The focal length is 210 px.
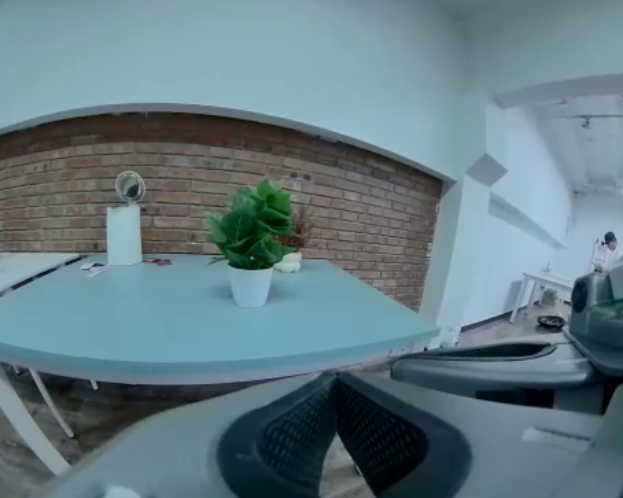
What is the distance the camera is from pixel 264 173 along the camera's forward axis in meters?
0.991

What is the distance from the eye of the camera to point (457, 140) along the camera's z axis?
1189mm

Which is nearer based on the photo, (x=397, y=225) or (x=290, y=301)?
(x=290, y=301)

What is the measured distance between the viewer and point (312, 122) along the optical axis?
2.928ft

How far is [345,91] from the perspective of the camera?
90.9 cm

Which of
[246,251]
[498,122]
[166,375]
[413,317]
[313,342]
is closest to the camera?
[166,375]

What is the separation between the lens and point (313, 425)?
0.071 m

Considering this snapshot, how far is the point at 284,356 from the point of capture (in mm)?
297

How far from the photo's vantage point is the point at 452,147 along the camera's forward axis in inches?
46.38

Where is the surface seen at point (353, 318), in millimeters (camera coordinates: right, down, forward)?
(94, 159, 445)

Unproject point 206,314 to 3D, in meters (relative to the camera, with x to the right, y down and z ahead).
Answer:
(-0.219, 0.131, 0.393)

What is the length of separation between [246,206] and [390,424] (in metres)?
0.403

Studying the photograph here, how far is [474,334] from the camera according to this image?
5.592 feet

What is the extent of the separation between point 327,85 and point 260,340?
1108 mm

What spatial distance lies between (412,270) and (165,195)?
154.4cm

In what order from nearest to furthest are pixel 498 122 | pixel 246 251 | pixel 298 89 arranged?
pixel 246 251
pixel 298 89
pixel 498 122

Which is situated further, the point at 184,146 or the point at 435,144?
the point at 435,144

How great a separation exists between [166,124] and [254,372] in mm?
1102

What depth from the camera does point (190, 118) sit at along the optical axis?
0.835m

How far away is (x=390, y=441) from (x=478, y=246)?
176.8cm

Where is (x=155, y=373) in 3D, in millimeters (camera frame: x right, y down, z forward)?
(-237, 177, 237)

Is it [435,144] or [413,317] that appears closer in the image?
[413,317]

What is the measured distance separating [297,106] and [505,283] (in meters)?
2.849
